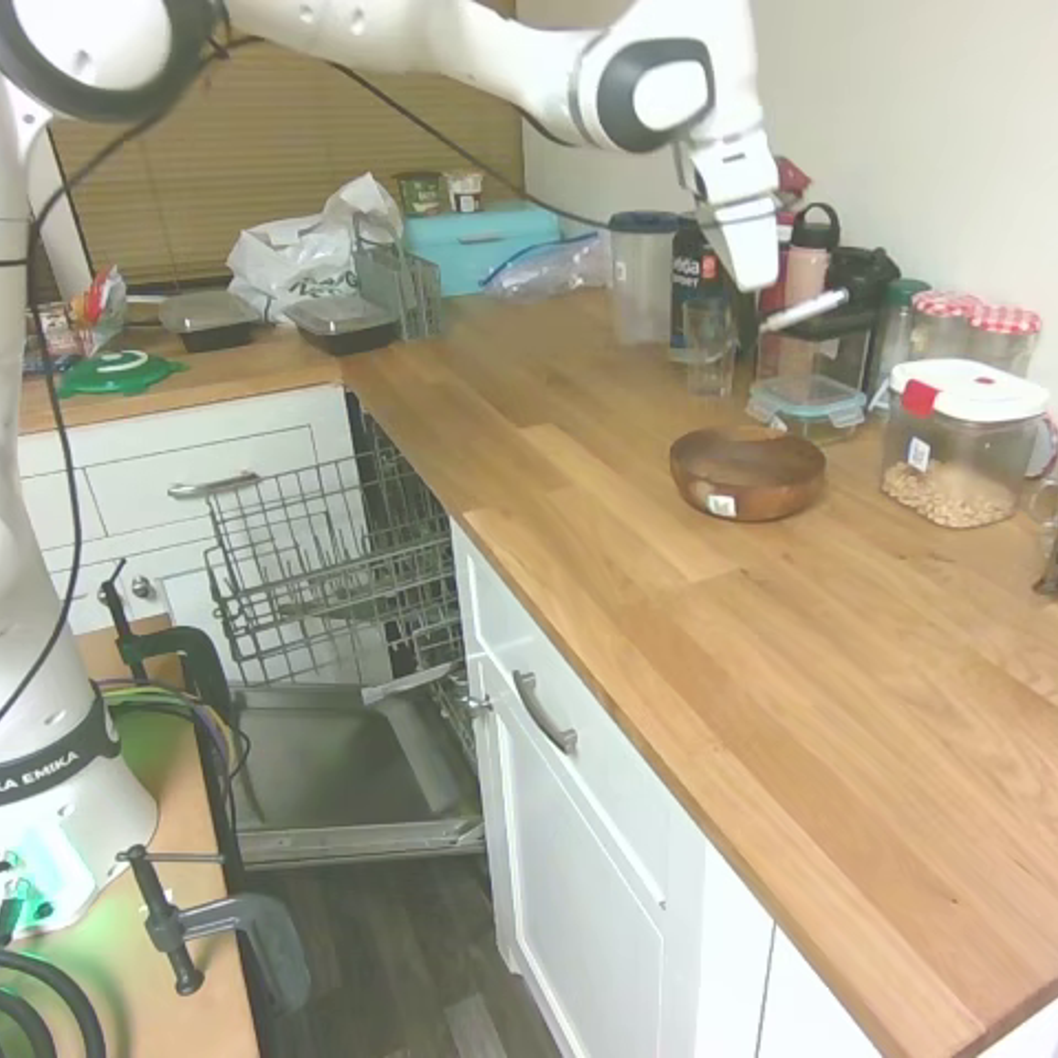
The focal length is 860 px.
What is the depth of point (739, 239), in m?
0.749
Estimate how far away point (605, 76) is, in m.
0.668
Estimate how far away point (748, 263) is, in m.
0.760
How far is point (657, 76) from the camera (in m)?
0.678
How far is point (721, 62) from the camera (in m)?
0.716
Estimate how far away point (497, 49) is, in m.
0.723
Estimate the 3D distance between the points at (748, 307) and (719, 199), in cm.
15.6
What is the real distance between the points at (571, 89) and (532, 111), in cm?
7.8
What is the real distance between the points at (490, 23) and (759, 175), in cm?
25.6
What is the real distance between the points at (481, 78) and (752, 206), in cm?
25.5
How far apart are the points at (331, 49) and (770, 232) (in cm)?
37.4
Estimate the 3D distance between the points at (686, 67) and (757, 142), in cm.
9.3
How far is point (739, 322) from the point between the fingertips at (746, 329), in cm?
1.9
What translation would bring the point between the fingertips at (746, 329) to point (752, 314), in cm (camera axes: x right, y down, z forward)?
0.4, -1.1, -2.1
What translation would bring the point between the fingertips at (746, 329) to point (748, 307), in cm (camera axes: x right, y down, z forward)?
-0.2, -1.6, -2.7
